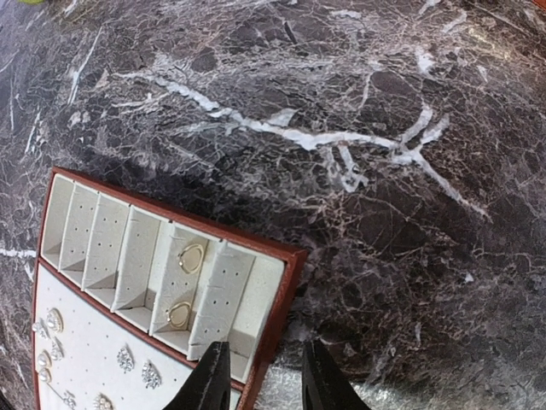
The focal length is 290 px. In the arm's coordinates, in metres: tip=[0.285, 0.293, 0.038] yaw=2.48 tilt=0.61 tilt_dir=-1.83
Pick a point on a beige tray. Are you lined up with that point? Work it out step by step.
Beige tray: at (286, 286)
Where the gripper would land if lowered straight down: (272, 346)
Offset right in the picture ≈ 0.005 m
Offset up in the picture ≈ 0.024 m
Picture right, in the arm's axes = (cos(yaw), sin(yaw)) = (cos(2.48), sin(2.48)) = (-0.789, 0.614)
Picture up, in the arm's axes = (-sin(yaw), cos(yaw)) = (-0.614, -0.789)
Move = offset right · picture right + offset up · picture up = 0.005 · (-0.789, 0.614) + 0.024 · (-0.614, -0.789) = (-0.019, -0.016) m
New position = tip + move = (0.285, 0.293) + (-0.019, -0.016) = (0.266, 0.277) m
Length of the move = √((-0.019)² + (-0.016)²) = 0.025 m
Lined up (within 0.02 m)? 0.025 ≥ 0.02, so no
